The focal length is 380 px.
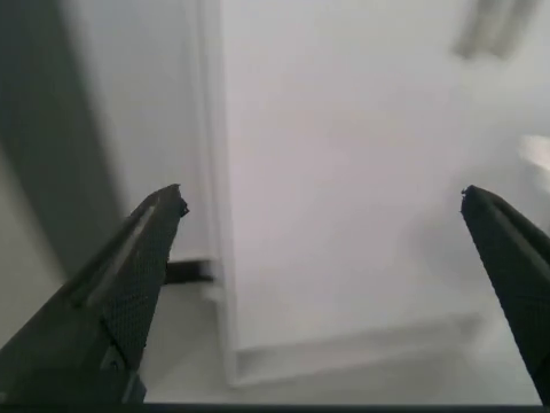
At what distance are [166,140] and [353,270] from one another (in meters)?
0.300

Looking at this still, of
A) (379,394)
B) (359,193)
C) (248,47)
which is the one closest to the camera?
(248,47)

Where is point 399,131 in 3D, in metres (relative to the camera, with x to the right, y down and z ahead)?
(0.109, -0.066, 0.325)

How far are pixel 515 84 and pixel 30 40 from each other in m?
0.437

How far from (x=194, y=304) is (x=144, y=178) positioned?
0.976 ft

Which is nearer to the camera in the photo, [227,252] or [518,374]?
[227,252]

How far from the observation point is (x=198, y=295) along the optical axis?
747mm

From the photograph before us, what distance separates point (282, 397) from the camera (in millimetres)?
611

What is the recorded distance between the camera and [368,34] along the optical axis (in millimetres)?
265

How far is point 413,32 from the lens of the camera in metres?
0.269

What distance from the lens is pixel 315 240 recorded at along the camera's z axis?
0.401 meters

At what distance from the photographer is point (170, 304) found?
0.736 meters

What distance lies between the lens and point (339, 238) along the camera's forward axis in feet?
1.331

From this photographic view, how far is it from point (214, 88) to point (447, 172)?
0.244m

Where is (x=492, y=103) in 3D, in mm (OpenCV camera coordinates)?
(198, -94, 331)

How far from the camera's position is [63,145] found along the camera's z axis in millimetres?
397

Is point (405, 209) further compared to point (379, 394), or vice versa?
point (379, 394)

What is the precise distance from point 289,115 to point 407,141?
0.379 ft

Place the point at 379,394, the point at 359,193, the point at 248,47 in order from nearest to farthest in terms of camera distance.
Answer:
1. the point at 248,47
2. the point at 359,193
3. the point at 379,394

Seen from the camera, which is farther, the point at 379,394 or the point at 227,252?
the point at 379,394

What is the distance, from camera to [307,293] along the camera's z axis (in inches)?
18.45

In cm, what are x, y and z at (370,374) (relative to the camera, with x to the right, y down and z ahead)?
(16.7, 29.5, 64.3)

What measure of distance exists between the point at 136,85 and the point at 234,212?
8.95 inches
